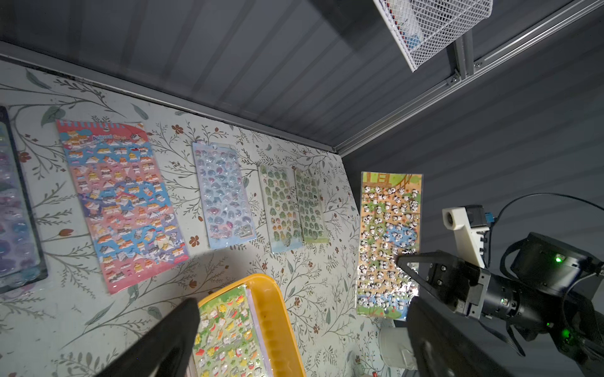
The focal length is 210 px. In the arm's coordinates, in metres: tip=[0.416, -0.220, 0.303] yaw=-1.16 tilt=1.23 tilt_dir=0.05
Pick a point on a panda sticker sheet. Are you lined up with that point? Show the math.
Panda sticker sheet: pixel (391, 195)
Where the gripper would land if lowered vertically: (140, 332)
Offset right in the image ≈ 0.227 m
Offset up in the image ≈ 0.171 m
Image right, in the arm's axes = (cos(yaw), sin(yaw)) = (cos(-1.16), sin(-1.16)) = (0.399, -0.917)
Image up, in the arm's axes = (-sin(yaw), cos(yaw)) = (0.917, 0.399)
Move = offset right × image right + offset up × image up = 0.227 × (0.399, -0.917) + 0.171 × (0.917, 0.399) = (0.247, -0.140) m
Target = tip + move = (0.416, -0.220) + (0.247, -0.140) = (0.663, -0.360) m
Length of the move = √(0.247² + (-0.140)²) = 0.284 m
Lined up (within 0.02 m)? 0.284 ≥ 0.02, so no
